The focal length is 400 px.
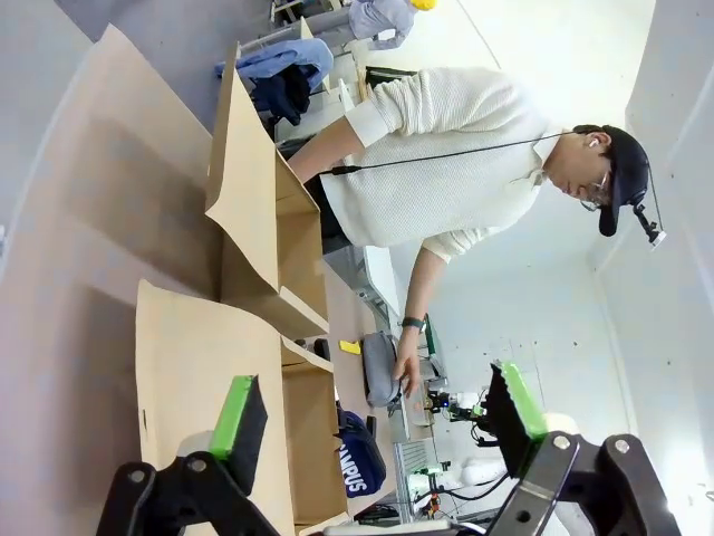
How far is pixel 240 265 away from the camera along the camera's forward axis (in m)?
0.501

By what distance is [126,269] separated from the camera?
0.352 metres

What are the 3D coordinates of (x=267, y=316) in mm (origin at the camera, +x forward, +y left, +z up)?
(545, 123, -59)

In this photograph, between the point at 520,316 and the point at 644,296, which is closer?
the point at 644,296

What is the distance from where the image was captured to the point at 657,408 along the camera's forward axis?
286.4 centimetres

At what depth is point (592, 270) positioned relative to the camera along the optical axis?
396.5cm

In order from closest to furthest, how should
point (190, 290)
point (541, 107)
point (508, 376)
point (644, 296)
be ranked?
point (508, 376), point (190, 290), point (541, 107), point (644, 296)

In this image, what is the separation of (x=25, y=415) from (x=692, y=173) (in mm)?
3543

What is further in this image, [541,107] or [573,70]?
[573,70]

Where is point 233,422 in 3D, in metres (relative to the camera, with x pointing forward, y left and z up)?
(0.107, 0.035, -0.042)

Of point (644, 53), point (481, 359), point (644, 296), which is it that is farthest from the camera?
point (481, 359)

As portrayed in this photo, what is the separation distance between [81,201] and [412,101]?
695 mm

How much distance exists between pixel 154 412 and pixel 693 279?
11.525ft

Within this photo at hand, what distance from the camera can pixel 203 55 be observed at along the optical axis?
2.000 m

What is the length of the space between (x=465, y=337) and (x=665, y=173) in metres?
2.514

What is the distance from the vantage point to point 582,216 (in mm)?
3518

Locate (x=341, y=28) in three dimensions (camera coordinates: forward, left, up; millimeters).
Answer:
(2489, 104, 1724)

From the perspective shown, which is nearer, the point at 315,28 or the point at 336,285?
the point at 336,285

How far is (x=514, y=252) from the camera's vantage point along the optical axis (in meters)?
3.993

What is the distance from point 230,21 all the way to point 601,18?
274.6cm

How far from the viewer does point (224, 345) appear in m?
0.355

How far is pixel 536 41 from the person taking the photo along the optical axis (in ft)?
8.086

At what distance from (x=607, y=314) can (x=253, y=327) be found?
4314 mm
